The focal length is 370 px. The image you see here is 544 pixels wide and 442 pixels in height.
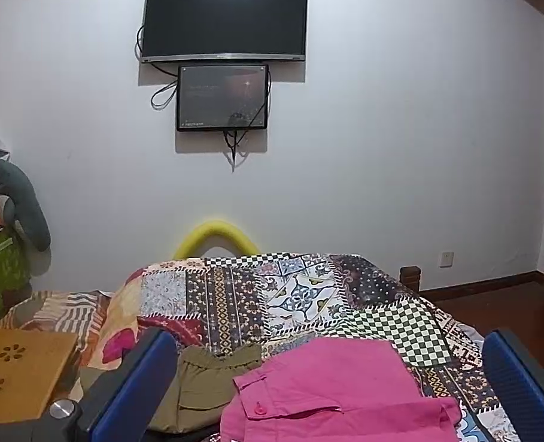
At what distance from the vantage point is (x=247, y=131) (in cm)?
164.0

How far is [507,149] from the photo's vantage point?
72.98 inches

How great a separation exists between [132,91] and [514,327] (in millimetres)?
2255

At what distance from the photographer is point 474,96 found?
174.7cm

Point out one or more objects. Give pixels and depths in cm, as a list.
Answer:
- TV (225, 15): 143.6 cm
- patchwork bedspread (292, 296): 91.0 cm

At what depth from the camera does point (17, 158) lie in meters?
1.49

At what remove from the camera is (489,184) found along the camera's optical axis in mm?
1889

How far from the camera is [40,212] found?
1.49 metres

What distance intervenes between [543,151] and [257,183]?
6.070 feet

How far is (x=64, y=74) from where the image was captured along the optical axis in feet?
4.75

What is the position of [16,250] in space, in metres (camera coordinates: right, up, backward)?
(-1.230, -0.131, -1.441)

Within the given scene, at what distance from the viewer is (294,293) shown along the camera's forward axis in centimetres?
92.0

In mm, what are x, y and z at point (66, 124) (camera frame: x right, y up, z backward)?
(-988, 448, -1505)

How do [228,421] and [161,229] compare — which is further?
[161,229]

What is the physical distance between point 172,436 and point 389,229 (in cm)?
158.9

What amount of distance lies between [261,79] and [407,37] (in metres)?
0.80

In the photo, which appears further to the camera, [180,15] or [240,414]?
[180,15]

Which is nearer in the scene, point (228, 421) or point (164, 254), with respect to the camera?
point (228, 421)
